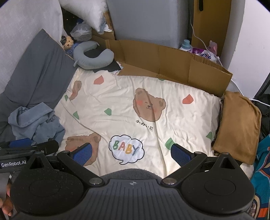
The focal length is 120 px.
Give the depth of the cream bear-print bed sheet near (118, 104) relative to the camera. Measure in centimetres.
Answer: 72.2 cm.
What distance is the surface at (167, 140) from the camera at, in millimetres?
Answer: 569 mm.
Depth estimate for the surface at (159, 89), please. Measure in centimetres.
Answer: 73.4 cm.
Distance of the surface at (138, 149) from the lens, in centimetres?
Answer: 56.7 cm.
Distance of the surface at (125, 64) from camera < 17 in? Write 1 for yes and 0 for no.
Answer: 0
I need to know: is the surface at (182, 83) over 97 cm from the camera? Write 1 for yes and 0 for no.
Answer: 0
